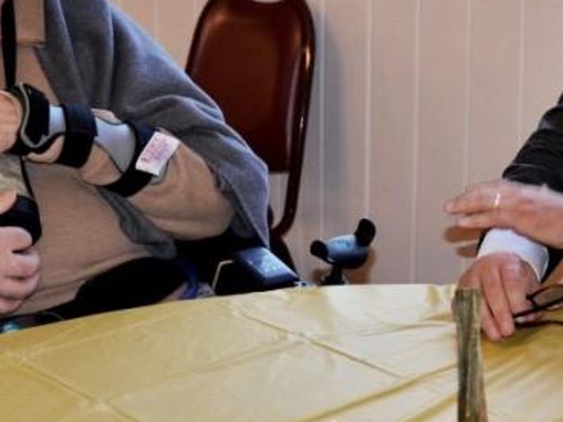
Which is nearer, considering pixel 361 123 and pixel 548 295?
pixel 548 295

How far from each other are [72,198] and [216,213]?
9.6 inches

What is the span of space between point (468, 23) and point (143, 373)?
1.77 m

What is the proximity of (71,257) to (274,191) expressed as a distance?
1457mm

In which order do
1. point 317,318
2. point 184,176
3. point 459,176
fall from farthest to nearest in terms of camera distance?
point 459,176
point 184,176
point 317,318

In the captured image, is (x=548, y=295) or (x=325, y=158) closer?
(x=548, y=295)

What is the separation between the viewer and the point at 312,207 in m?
3.96

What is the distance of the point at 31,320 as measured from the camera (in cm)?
248

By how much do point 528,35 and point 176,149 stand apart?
105cm

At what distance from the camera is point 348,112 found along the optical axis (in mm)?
3801

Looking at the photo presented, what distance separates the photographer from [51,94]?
2.64 metres

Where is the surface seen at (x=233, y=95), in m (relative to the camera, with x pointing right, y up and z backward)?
(-0.11, 0.27, -3.68)

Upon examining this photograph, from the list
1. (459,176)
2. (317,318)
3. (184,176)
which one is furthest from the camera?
(459,176)

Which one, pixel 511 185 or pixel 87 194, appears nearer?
pixel 511 185

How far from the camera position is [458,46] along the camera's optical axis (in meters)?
3.49

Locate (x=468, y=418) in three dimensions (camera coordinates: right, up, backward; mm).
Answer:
(159, -176, -1327)

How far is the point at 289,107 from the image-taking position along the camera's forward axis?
3583 millimetres

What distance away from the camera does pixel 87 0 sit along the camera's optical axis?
272 centimetres

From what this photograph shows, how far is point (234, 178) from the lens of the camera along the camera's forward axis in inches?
105

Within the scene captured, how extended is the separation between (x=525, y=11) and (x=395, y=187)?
61cm

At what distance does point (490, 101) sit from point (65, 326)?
1.62 meters

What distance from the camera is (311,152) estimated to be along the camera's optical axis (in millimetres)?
3917

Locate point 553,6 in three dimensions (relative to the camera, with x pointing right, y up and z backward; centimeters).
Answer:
(58, 43, -328)
